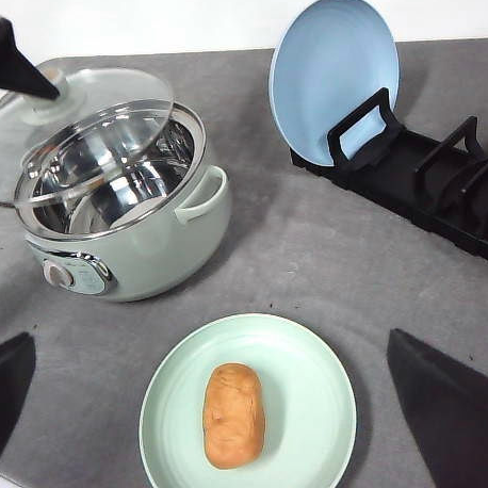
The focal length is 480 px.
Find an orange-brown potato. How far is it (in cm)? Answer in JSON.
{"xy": [231, 410], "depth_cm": 41.4}
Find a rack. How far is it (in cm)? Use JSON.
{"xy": [430, 181], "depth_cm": 57.0}
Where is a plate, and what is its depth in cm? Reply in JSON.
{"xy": [307, 396], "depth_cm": 45.1}
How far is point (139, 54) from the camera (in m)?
1.033
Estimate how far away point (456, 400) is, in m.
0.092
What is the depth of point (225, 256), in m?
0.600
